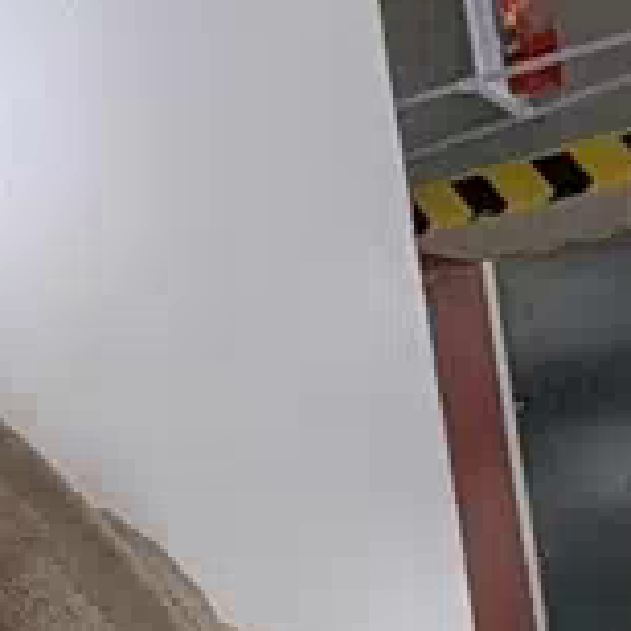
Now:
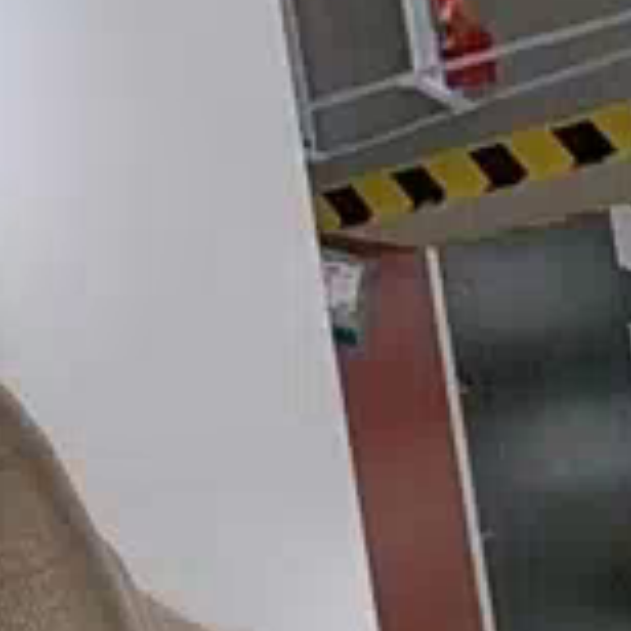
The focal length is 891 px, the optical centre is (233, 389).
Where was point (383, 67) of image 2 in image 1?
[445, 71]
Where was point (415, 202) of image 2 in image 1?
[475, 213]
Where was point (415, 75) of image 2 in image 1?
[478, 80]
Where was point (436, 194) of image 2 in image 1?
[496, 204]
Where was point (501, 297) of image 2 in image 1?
[556, 312]
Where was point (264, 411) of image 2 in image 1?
[363, 427]
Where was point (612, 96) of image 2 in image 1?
out of view
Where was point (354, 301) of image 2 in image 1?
hidden
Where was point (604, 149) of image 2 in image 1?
out of view
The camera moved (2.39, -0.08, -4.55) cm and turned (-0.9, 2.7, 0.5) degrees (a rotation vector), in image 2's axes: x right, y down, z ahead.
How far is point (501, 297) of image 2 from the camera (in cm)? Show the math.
In image 1: (556, 312)
Lens distortion: small
Without the rotation = (556, 312) rotated by (0.9, -2.7, -0.5) degrees = (509, 297)
Disparity in x = 509 − 501 = 8 px, too small to triangulate
Estimated depth ≈ 364.8 cm
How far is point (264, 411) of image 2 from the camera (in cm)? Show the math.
In image 1: (363, 427)
Lens distortion: small
Without the rotation = (363, 427) rotated by (0.9, -2.7, -0.5) degrees = (321, 412)
Disparity in x = 321 − 264 = 57 px
Pixels from centre = 321 − 233 = 88 px
Depth = (focal length × move right − pixels from centre × move ahead) ÷ disparity = (891 × 2.39 − 88 × (-4.55)) ÷ 57 = (2129.49 − (-400.4)) ÷ 57 = 2529.89 ÷ 57 = 44.4 cm
